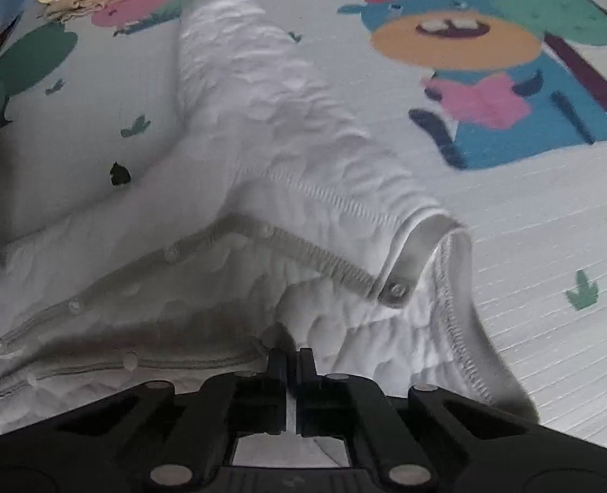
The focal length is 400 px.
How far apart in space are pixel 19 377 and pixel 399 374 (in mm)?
216

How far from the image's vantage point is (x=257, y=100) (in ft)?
0.83

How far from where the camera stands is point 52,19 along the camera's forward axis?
0.46 meters

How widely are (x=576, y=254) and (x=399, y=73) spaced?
0.19 metres

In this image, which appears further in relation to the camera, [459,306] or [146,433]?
[459,306]

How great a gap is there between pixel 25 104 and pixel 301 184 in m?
0.35

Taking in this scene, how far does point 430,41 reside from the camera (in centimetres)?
32.3

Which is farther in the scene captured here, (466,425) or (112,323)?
(112,323)

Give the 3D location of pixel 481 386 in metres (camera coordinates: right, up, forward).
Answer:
(0.085, -0.066, 0.172)

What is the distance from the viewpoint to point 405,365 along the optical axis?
18.5cm

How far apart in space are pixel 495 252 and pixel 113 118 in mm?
310

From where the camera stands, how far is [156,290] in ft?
0.68

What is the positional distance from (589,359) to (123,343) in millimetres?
259

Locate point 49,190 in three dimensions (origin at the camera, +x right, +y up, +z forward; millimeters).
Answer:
(-202, 47, 277)

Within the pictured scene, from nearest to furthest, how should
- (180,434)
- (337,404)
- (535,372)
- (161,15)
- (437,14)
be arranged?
(180,434), (337,404), (535,372), (437,14), (161,15)

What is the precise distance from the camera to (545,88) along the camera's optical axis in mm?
286

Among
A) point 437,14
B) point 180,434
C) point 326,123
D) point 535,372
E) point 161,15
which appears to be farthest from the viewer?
point 161,15

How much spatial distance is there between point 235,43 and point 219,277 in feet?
0.65

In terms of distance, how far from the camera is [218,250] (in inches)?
8.58

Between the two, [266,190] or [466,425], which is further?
[266,190]

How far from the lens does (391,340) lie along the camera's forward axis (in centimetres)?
18.9

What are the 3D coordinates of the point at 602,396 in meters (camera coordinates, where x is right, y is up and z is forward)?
(0.168, -0.081, 0.169)

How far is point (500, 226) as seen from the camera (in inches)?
8.88
